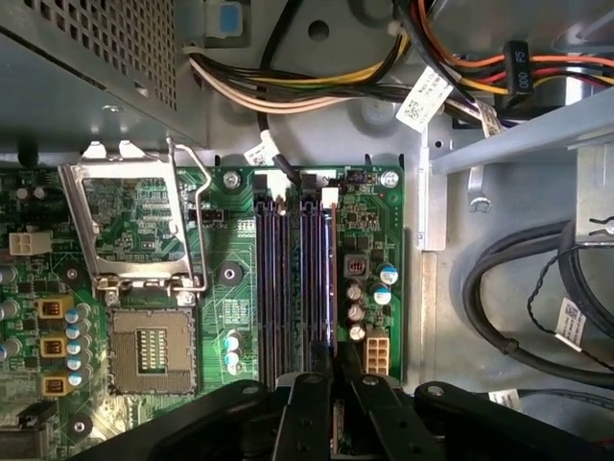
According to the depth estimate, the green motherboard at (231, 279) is 17.7cm from the camera.
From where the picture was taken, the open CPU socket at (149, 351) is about 18.0cm away.
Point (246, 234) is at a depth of 17.6cm.
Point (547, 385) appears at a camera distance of 19.0cm.
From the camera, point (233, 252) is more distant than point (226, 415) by 8.4cm.
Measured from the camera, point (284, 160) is 16.9cm away.
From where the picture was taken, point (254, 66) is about 17.9cm away.
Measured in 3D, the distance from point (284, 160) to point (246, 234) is 3.8cm.
